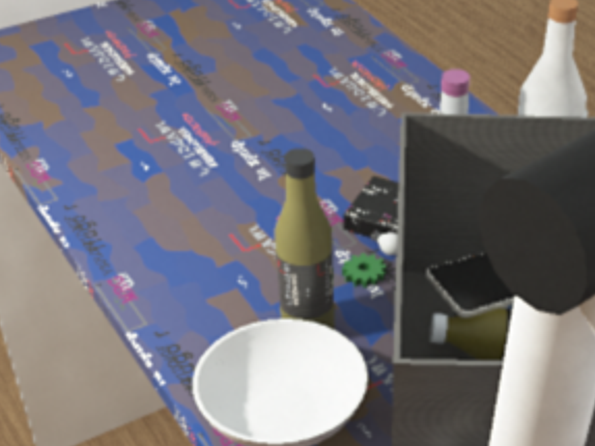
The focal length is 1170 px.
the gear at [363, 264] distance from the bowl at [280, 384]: 21 cm
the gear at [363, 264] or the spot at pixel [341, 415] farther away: The gear at [363, 264]
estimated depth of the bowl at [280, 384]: 124 cm
